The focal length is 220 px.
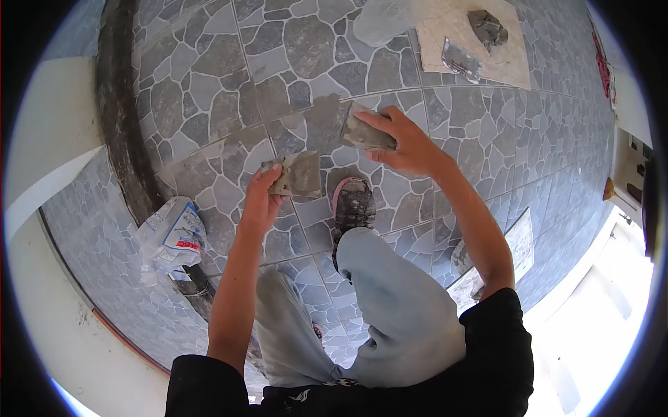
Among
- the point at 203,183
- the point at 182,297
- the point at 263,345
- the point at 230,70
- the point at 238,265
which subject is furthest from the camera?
the point at 182,297

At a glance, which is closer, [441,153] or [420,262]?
[441,153]

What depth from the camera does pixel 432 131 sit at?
0.509 m

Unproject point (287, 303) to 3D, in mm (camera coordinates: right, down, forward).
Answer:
(-114, 244, 509)

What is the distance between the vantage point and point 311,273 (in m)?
0.687

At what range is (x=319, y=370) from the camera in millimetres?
378

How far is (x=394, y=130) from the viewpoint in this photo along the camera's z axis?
0.314 m

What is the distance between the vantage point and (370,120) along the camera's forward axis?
0.323 metres

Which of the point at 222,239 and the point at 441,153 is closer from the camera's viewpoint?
the point at 441,153

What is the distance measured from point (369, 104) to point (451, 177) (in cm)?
28.3

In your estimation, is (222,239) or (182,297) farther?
(182,297)

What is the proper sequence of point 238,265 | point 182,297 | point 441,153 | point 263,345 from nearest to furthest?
point 441,153 → point 238,265 → point 263,345 → point 182,297

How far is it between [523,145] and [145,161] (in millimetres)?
1291

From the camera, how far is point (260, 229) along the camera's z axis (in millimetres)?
384

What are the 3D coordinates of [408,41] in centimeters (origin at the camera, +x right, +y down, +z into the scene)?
(19.2, -42.2, 39.2)

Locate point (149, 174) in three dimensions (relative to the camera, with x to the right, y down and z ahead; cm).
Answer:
(-53.8, -10.4, 45.5)

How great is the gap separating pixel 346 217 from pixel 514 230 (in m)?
0.512

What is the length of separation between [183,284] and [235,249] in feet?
1.567

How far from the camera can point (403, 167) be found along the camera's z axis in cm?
31.4

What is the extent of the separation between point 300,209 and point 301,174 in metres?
0.218

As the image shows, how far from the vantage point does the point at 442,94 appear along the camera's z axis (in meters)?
0.462

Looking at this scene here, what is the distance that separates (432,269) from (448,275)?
0.357ft

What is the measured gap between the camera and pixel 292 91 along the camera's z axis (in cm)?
43.8
